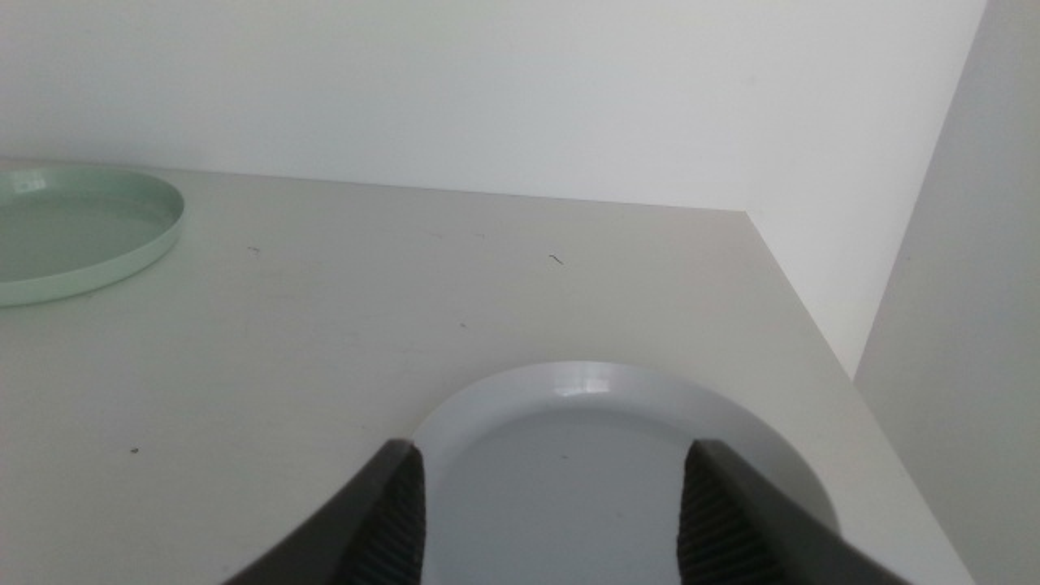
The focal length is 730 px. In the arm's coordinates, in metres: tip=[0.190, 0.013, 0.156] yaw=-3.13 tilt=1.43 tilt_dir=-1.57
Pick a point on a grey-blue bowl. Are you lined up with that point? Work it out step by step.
Grey-blue bowl: pixel (610, 447)
Going straight down, the gripper lands: below the picture
Error right in the picture: about 0.047 m
Error up in the picture: about 0.192 m
Picture right, in the arm's axes = (cos(yaw), sin(yaw)) = (cos(-3.13), sin(-3.13)) = (-1.000, -0.012)
Picture up, in the arm's axes = (-sin(yaw), cos(yaw)) = (0.012, -1.000)
Move = error right * picture right + error up * picture up = 0.047 * (-1.000, -0.012) + 0.192 * (0.012, -1.000) = (-0.045, -0.193) m
New position = tip + move = (0.190, 0.013) + (-0.045, -0.193) = (0.145, -0.180) m
Length of the move = sqrt((-0.045)^2 + (-0.193)^2) = 0.198 m
Lined up (within 0.02 m)? 0.198 >= 0.02, so no
